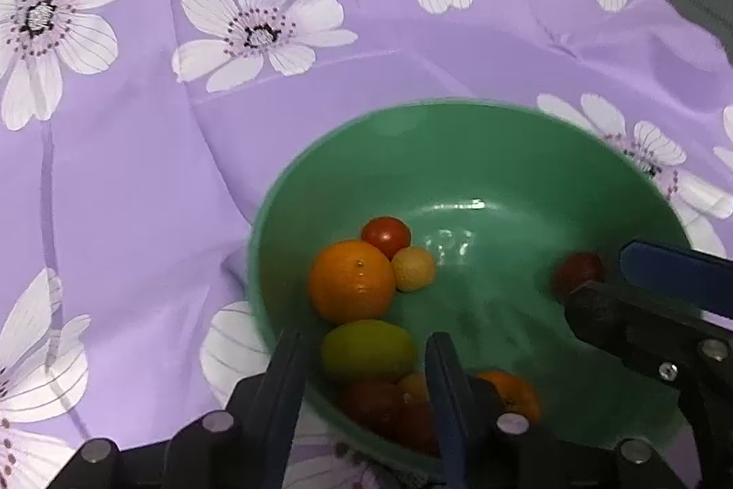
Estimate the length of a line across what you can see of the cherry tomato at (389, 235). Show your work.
Real size ≈ 2.6 cm
Opposite edges: (369, 221), (405, 247)
Size in the image = sqrt((405 - 369)^2 + (247 - 221)^2) = 44 px
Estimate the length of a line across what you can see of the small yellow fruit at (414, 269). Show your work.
Real size ≈ 2.5 cm
Opposite edges: (410, 247), (419, 290)
Size in the image = sqrt((419 - 410)^2 + (290 - 247)^2) = 44 px
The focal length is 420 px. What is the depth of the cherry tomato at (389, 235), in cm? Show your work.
Distance = focal length * real size / size in the image = 420 * 2.6 / 44 = 24.8 cm
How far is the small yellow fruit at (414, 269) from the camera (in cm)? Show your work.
Distance = focal length * real size / size in the image = 420 * 2.5 / 44 = 23.9 cm
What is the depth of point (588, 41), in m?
0.497
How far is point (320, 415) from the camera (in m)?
0.124
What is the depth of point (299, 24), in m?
0.504
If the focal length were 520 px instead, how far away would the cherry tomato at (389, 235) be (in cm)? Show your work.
Distance = focal length * real size / size in the image = 520 * 2.6 / 44 = 30.7 cm
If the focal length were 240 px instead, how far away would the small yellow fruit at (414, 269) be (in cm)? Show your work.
Distance = focal length * real size / size in the image = 240 * 2.5 / 44 = 13.6 cm
